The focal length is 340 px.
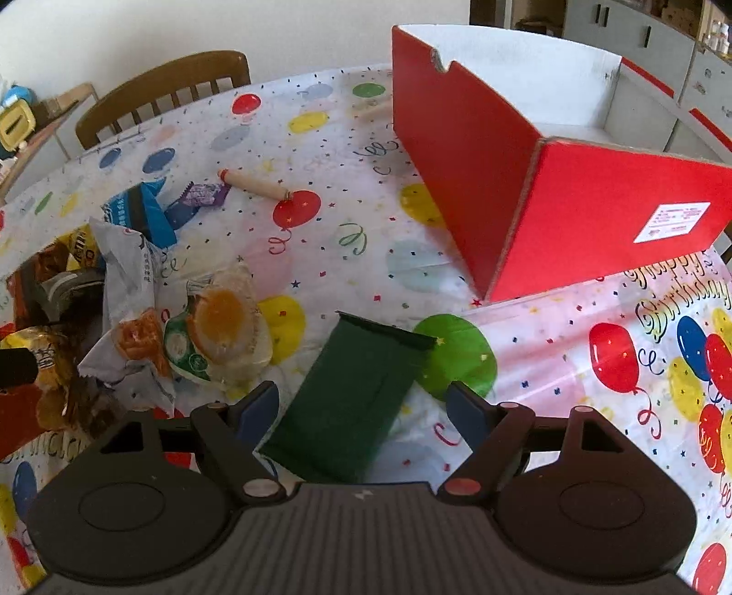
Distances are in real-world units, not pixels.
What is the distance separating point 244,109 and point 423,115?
25.6 cm

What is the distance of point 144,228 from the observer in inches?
8.48

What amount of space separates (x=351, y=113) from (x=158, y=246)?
0.741 feet

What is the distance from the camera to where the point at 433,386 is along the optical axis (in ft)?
0.522

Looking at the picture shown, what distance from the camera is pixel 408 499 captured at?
53mm

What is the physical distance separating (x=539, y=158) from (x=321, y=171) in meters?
0.191

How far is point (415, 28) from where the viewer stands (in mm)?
205

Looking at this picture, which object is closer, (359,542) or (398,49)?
(359,542)

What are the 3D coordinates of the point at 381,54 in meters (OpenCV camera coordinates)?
(0.064, -0.817, 0.897)

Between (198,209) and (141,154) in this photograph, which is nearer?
(198,209)

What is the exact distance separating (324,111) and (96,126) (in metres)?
0.630

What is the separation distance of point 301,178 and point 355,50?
0.942 meters

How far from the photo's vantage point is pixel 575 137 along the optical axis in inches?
11.00

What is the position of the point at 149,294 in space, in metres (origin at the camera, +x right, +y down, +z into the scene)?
(-0.107, -0.006, 0.149)

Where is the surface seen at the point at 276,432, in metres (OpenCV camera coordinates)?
(-0.040, 0.059, 0.148)

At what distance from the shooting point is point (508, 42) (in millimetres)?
218

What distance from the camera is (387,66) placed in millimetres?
391

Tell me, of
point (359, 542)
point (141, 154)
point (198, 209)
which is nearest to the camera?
point (359, 542)

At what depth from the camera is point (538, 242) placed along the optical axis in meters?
0.140

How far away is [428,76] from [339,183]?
4.14 inches

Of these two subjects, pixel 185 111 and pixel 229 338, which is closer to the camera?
pixel 229 338

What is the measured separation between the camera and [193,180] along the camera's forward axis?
27.1 cm

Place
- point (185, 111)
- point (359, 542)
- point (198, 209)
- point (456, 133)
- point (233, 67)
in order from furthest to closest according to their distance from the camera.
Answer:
1. point (233, 67)
2. point (185, 111)
3. point (198, 209)
4. point (456, 133)
5. point (359, 542)
